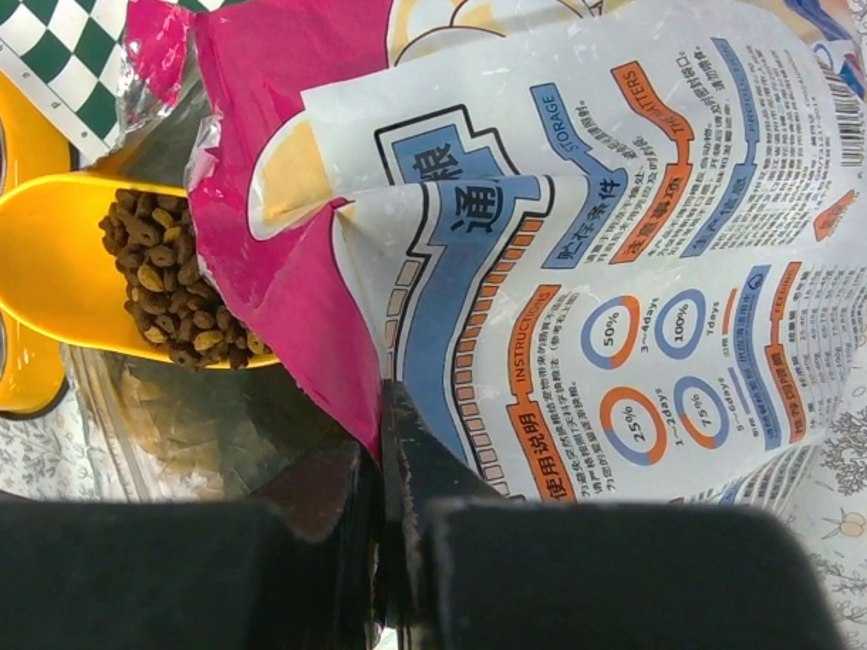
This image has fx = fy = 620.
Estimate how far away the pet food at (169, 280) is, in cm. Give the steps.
Real size ≈ 6.2 cm
Endpoints: (119, 190), (216, 364)
Size in the image = √((216 − 119)² + (364 − 190)²) = 199 px
Depth = focal length × real size / size in the image = 620 × 6.2 / 199 = 19.3 cm
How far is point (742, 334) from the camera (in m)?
0.22
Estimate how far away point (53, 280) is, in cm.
21.2
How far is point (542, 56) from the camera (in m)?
0.17
